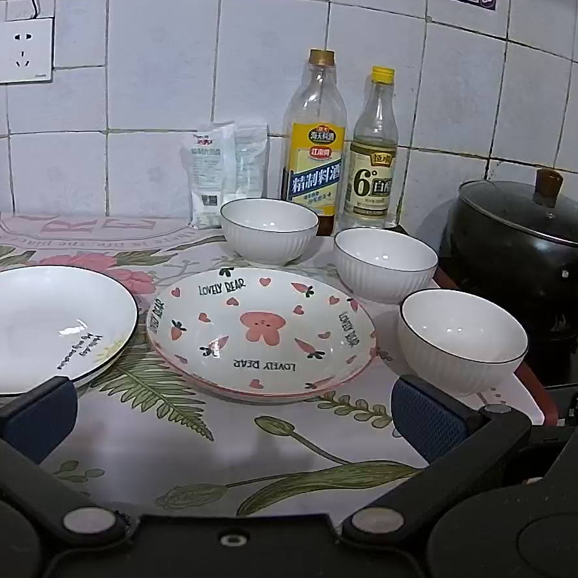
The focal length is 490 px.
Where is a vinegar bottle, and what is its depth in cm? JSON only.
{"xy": [375, 151], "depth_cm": 63.9}
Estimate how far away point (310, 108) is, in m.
0.618
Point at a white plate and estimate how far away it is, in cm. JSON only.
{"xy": [27, 331], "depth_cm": 42.4}
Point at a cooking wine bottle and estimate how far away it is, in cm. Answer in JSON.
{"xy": [316, 144], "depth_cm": 62.8}
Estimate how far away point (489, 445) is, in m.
0.073
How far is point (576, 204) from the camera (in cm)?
55.2
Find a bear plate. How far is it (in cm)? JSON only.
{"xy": [260, 334], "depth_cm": 44.4}
